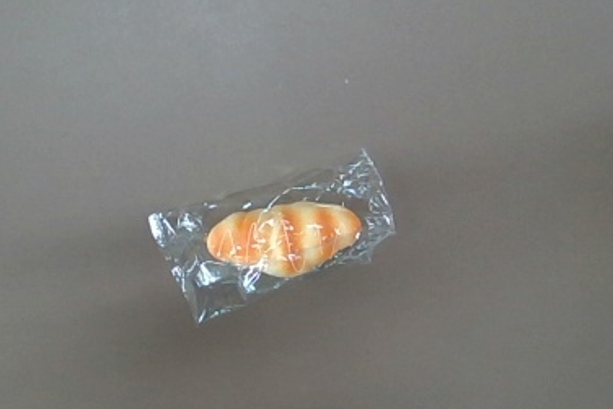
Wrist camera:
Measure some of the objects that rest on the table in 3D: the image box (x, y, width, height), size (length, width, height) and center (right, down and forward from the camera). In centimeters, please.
1. plastic wrapped bread roll: [207, 202, 155, 77]; [12.5, 5.8, 4.2]; [-2.1, 2.8, 55.1] cm

